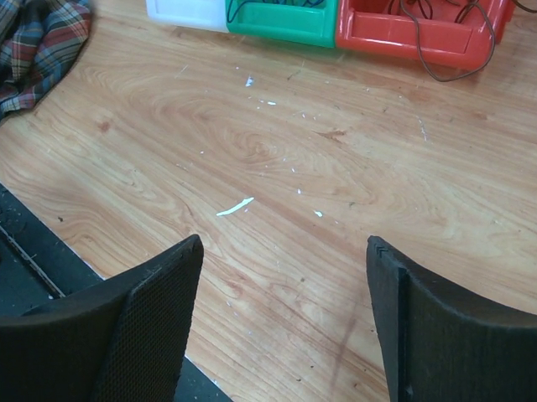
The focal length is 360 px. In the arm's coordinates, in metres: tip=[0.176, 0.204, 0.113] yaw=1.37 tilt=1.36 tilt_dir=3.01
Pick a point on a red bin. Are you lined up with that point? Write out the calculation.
Red bin: at (375, 31)
Going straight down, the gripper lands at: (337, 300)
Offset right in the picture ≈ 0.048 m
Offset up in the picture ≈ 0.197 m
Picture right, in the arm's axes = (cos(yaw), sin(yaw)) = (cos(1.37), sin(1.37)) = (0.199, 0.980)
Picture up, in the arm's axes = (-sin(yaw), cos(yaw)) = (-0.980, 0.199)
Move = offset right · picture right + offset up · picture up = 0.048 · (0.199, 0.980) + 0.197 · (-0.980, 0.199) = (-0.184, 0.086) m
Goal = tip + move = (0.176, 0.204) + (-0.184, 0.086) = (-0.008, 0.290) m
Length of the move = √((-0.184)² + 0.086²) = 0.203 m
Lined up (within 0.02 m)? 0.203 ≥ 0.02, so no
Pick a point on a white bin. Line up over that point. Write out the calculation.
White bin: at (197, 17)
Going straight down, the gripper lands at: (337, 300)
Offset right in the picture ≈ -0.127 m
Offset up in the picture ≈ 0.288 m
Picture right, in the arm's axes = (cos(yaw), sin(yaw)) = (cos(1.37), sin(1.37)) = (0.199, 0.980)
Picture up, in the arm's axes = (-sin(yaw), cos(yaw)) = (-0.980, 0.199)
Move = offset right · picture right + offset up · picture up = -0.127 · (0.199, 0.980) + 0.288 · (-0.980, 0.199) = (-0.308, -0.067) m
Goal = tip + move = (0.176, 0.204) + (-0.308, -0.067) = (-0.132, 0.137) m
Length of the move = √((-0.308)² + (-0.067)²) = 0.315 m
Lined up already (within 0.02 m)? 0.315 ≥ 0.02, so no
